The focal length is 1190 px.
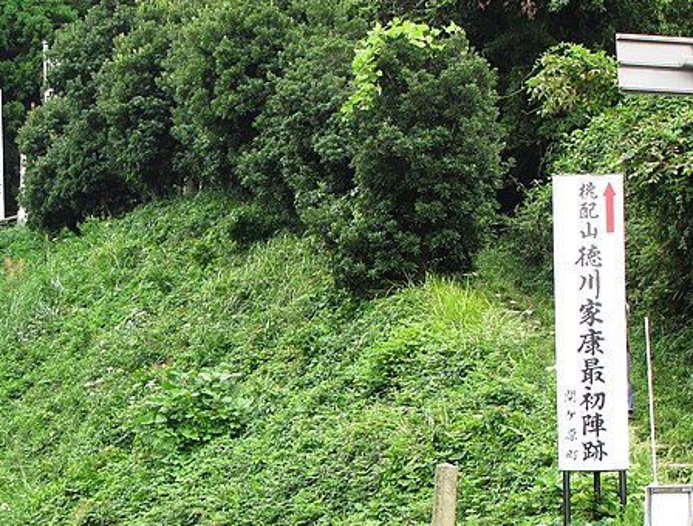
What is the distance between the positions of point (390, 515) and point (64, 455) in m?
7.47

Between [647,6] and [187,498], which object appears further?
[647,6]

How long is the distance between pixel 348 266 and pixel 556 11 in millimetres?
6382

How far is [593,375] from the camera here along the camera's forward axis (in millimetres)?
8945

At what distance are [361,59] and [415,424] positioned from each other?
630 centimetres

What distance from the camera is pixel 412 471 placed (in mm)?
11671

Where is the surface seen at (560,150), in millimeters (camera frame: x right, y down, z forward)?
(3636, -1904, 20003)

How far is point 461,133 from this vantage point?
55.1 feet

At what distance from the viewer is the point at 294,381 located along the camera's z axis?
52.4ft

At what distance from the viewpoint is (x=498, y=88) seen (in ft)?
70.0

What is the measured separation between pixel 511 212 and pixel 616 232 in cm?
1219

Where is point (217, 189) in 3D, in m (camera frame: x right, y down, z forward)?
(-2.57, -1.47, 23.87)

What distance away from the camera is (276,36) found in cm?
2178

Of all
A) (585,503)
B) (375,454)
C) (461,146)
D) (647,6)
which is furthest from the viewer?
(647,6)

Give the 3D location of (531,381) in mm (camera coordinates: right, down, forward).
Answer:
(2061, 1320, 13150)

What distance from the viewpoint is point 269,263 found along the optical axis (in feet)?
65.7

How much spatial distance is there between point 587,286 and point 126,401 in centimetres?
1023

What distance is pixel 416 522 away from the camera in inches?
414

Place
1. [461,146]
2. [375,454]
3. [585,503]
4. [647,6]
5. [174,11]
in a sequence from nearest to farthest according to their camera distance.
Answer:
[585,503], [375,454], [461,146], [647,6], [174,11]

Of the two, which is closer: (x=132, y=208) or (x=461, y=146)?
(x=461, y=146)

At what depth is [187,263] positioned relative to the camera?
2200 cm

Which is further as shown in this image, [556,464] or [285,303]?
[285,303]

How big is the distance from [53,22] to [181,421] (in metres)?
24.9
